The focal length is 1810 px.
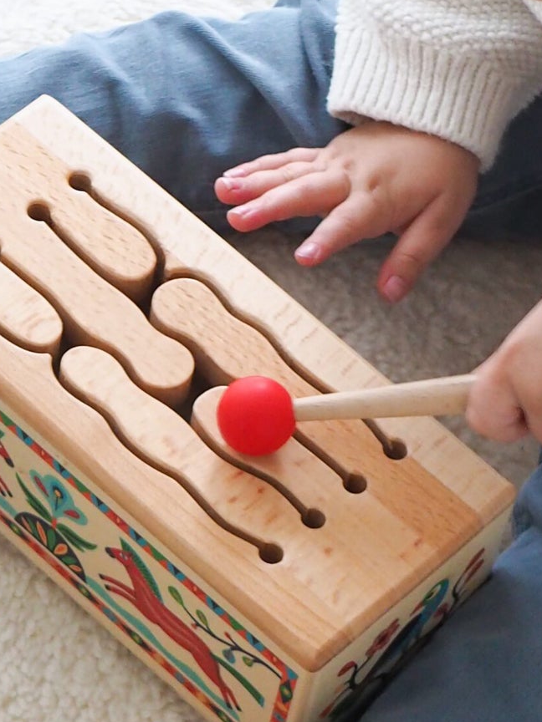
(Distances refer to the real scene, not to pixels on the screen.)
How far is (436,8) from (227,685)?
0.36 m

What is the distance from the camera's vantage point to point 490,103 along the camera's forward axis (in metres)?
0.92

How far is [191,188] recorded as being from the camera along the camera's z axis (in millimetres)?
961

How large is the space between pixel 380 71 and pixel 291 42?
0.21 ft

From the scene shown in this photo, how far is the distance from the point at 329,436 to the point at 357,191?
0.18 m

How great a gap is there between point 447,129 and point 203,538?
0.28 metres

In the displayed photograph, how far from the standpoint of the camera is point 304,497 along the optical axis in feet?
2.55

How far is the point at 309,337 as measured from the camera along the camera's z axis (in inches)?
32.7

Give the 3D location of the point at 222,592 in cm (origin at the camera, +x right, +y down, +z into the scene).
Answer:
(-2, 10, 75)

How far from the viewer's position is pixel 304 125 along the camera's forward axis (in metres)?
0.95

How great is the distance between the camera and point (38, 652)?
85cm

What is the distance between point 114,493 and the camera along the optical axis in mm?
769

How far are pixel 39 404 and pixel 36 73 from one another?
23 cm

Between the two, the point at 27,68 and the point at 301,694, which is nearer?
the point at 301,694

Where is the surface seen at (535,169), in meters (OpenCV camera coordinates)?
(0.14, -0.10, 0.97)

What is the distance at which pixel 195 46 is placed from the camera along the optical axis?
3.13 ft

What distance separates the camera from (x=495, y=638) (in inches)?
31.7

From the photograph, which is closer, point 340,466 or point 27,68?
point 340,466

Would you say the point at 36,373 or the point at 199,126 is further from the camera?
the point at 199,126

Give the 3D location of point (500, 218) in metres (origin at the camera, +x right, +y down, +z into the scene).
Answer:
(0.12, -0.08, 0.99)

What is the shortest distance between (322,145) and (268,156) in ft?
0.10
